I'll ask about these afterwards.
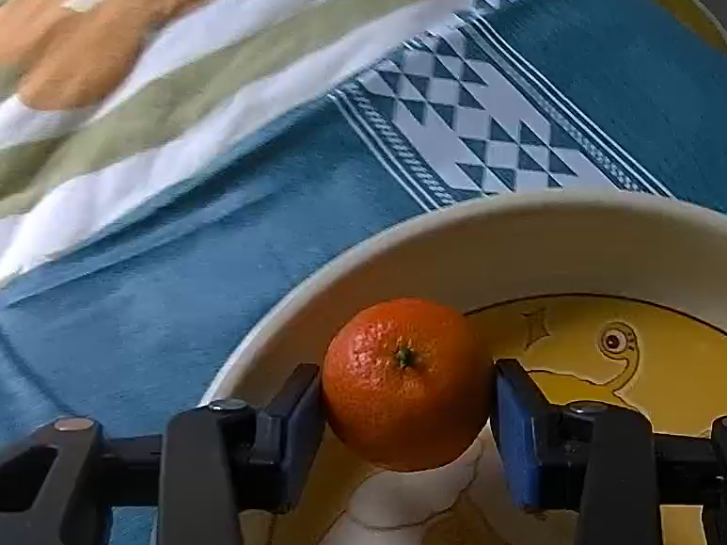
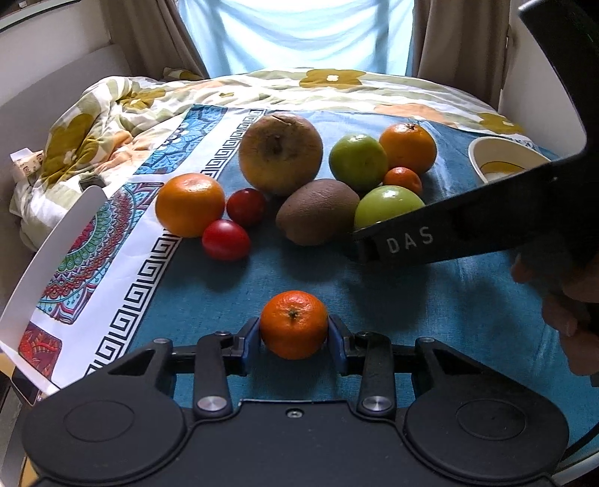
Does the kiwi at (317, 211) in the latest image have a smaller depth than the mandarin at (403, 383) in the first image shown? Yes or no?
no
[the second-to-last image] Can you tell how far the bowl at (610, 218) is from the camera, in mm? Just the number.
190
